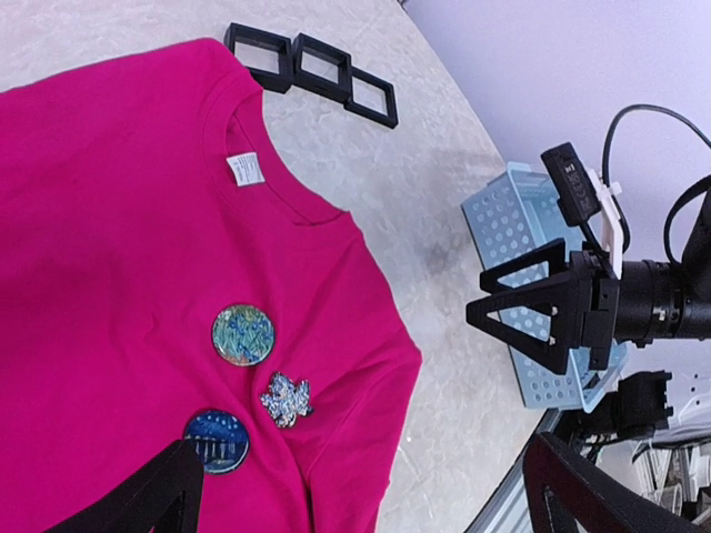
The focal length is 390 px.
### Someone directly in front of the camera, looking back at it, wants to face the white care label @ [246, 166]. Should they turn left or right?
right

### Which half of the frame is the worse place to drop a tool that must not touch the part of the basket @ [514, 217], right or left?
right

